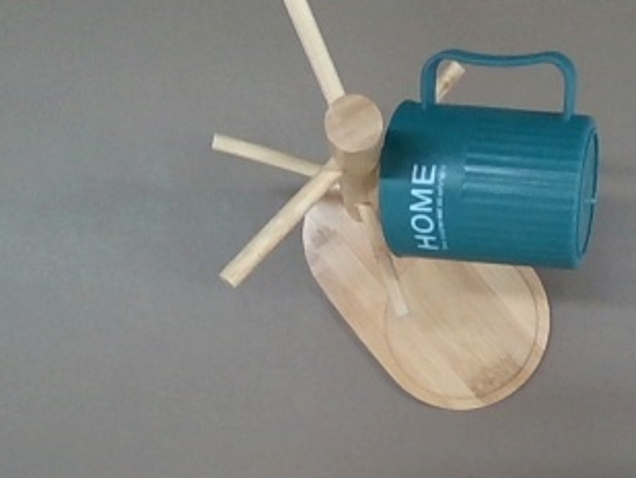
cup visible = Yes.
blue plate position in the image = Not found.
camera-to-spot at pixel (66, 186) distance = 645 mm.
